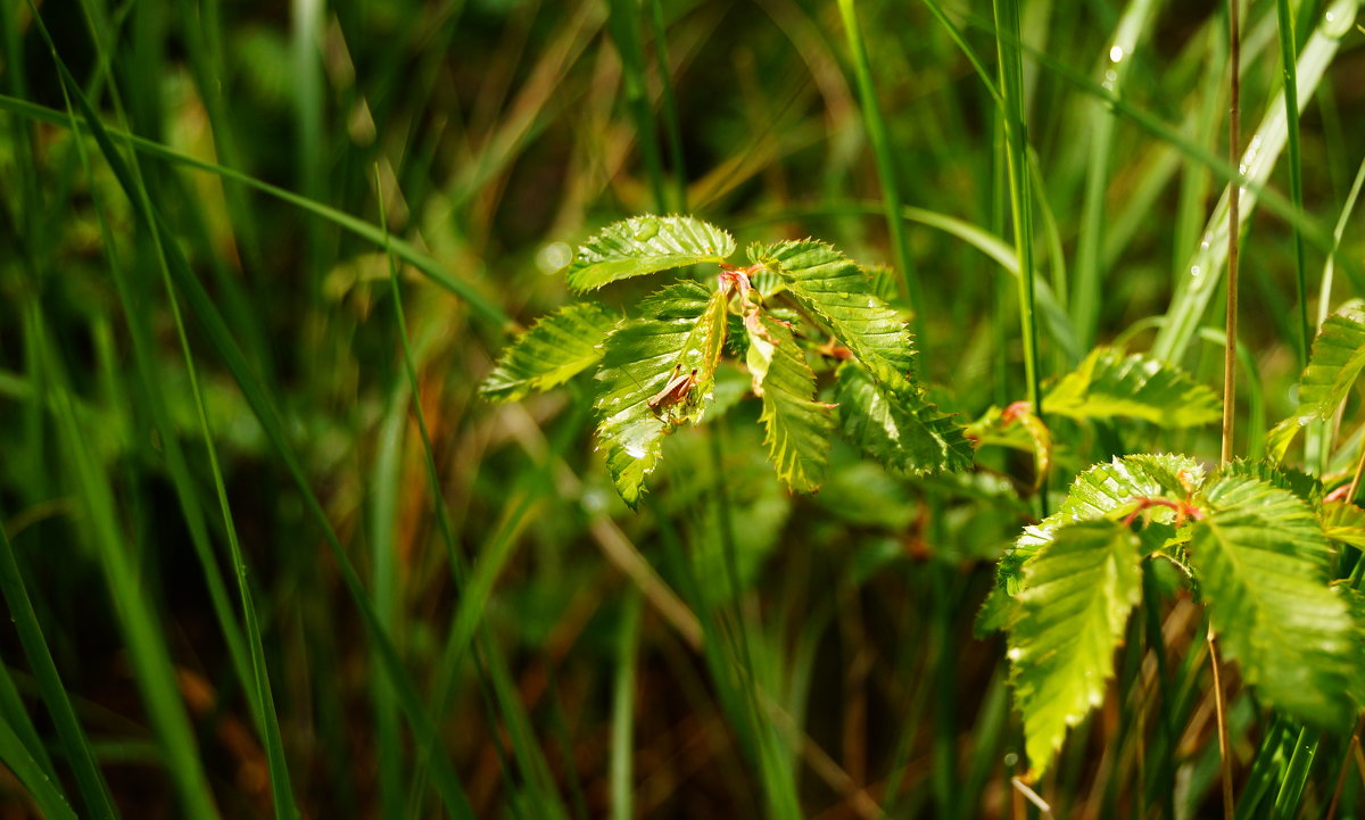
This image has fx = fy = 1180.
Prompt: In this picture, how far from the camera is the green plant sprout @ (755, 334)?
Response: 23.7cm.

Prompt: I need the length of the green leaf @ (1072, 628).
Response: 4.6cm.

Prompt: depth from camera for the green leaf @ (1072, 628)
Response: 20.3cm.

